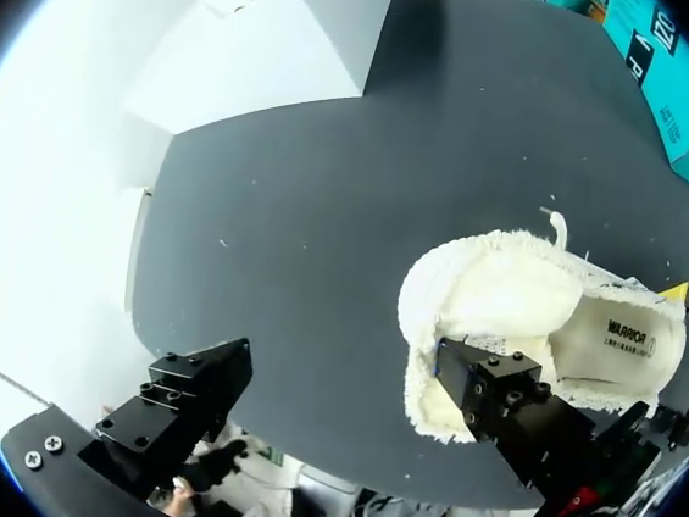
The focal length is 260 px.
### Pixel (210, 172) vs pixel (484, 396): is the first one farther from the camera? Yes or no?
yes

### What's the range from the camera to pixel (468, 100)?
About 18.7 centimeters from the camera.

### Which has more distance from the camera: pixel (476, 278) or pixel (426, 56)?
The more distant is pixel (426, 56).

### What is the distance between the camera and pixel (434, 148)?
Maybe 19.4 centimeters.

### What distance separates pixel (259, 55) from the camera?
That's 17.5 centimeters.

